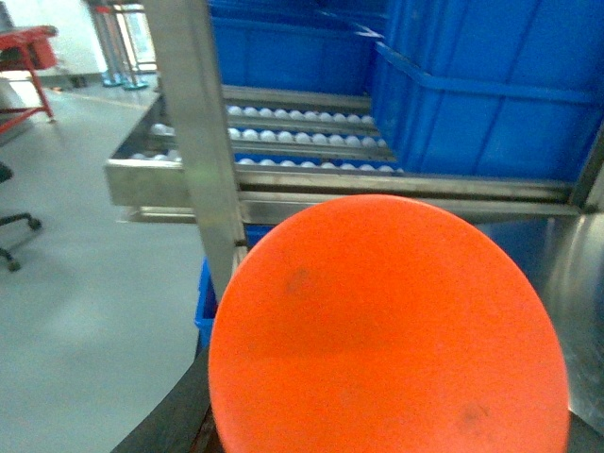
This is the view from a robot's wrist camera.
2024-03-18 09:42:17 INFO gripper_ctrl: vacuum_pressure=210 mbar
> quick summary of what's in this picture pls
A big orange round object close to the camera, with a metal frame, rows of rollers and blue plastic bins behind it.
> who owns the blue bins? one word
Unknown
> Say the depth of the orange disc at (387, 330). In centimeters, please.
About 6.9 centimetres
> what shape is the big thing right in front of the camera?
round, like a disc
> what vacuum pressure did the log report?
210 mbar
